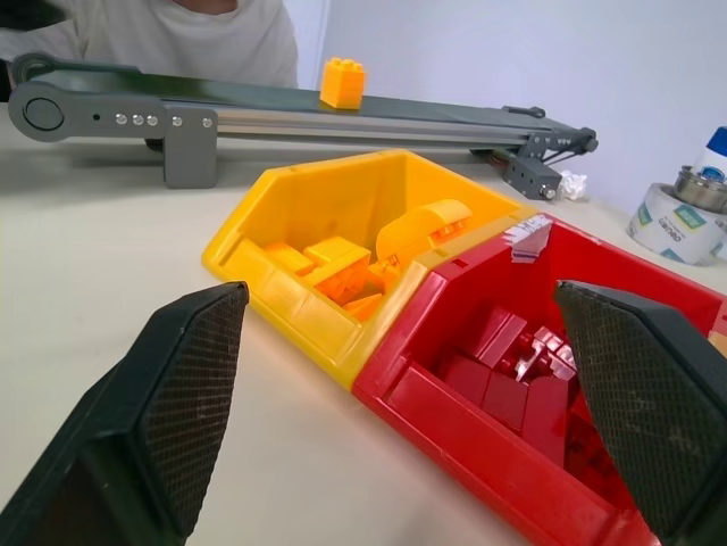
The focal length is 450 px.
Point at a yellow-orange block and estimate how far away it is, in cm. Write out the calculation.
Location: (344, 76)
Edge pixels: (323, 80), (363, 87)
Size in the image = √((363 − 323)² + (87 − 80)²) = 41 px
True size ≈ 4.3 cm
Depth = focal length × true size / size in the image = 450 × 4.3 / 41 = 47.2 cm
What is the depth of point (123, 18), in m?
0.656
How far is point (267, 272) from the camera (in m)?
0.228
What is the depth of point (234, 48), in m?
0.757
